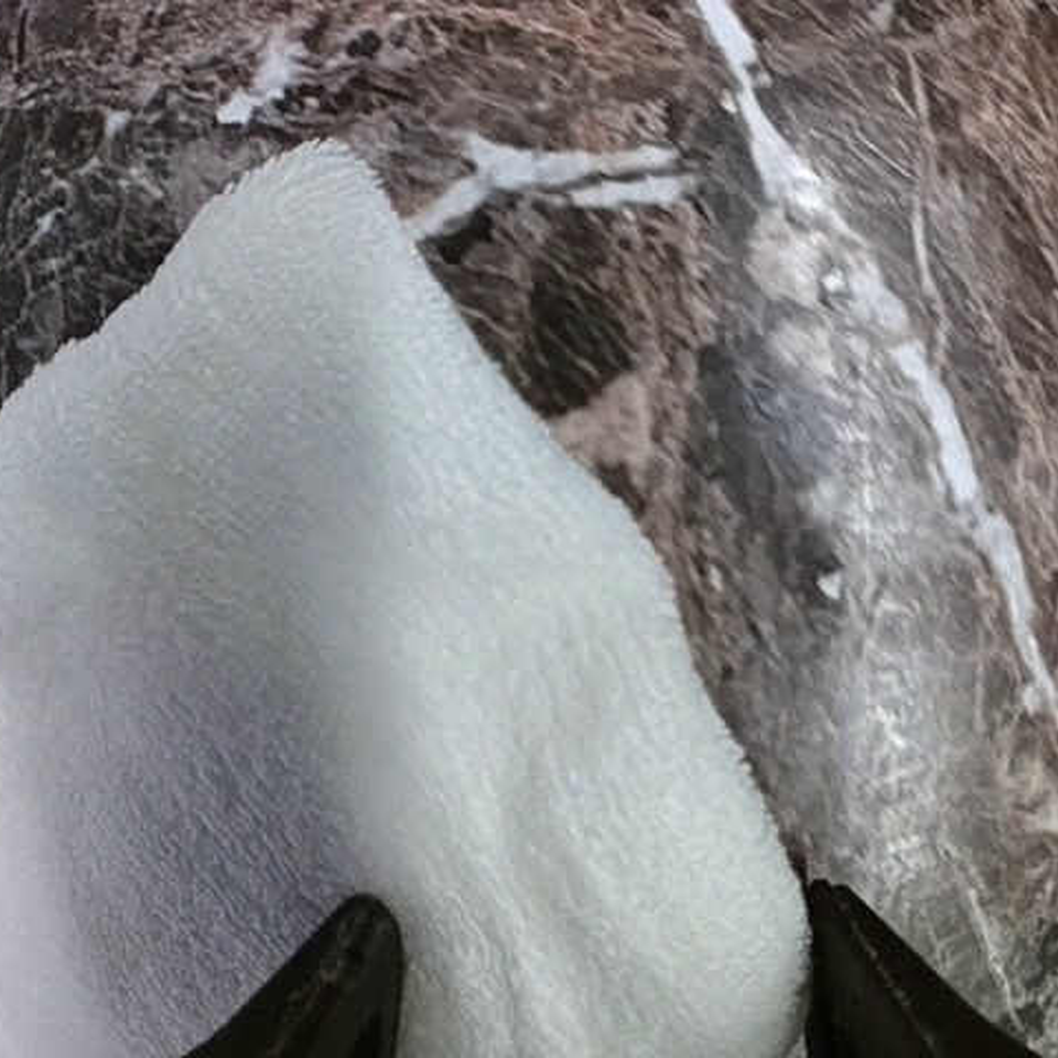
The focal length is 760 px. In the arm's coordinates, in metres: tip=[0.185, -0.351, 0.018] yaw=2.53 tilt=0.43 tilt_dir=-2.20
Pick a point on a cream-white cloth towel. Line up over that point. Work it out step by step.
Cream-white cloth towel: pixel (276, 622)
Going straight down, the gripper lands at: (601, 932)
Gap right in the image ≈ -0.040 m
Gap up in the image ≈ 0.043 m
Image right, in the arm's axes = (cos(yaw), sin(yaw)) = (cos(2.53), sin(2.53)) = (-0.819, 0.574)
Image up, in the arm's axes = (-sin(yaw), cos(yaw)) = (-0.574, -0.819)
Move = gap right · image right + gap up · image up = -0.040 · (-0.819, 0.574) + 0.043 · (-0.574, -0.819) = (0.008, -0.058) m
New position = tip + move = (0.185, -0.351) + (0.008, -0.058) = (0.193, -0.409) m
Distance to move = √(0.008² + (-0.058)²) = 0.059 m
Lined up before the move (within 0.02 m)? 0.059 ≥ 0.02, so no
